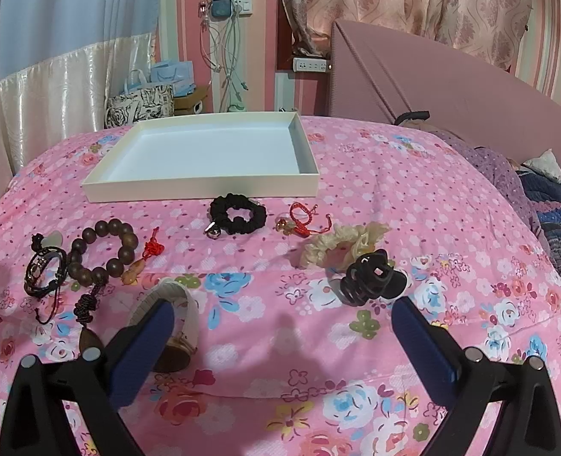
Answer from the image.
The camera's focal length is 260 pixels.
**Question:** Need depth of the surface at <342, 275> from the camera. A rough figure will do.
**Answer:** Estimated at 24 cm.

**Question:** Need depth of the surface at <355, 1> from the camera. A rough figure will do.
**Answer:** Estimated at 77 cm.

**Question:** Need depth of the black scrunchie at <237, 216> from the camera. A rough figure will do.
**Answer:** Estimated at 28 cm.

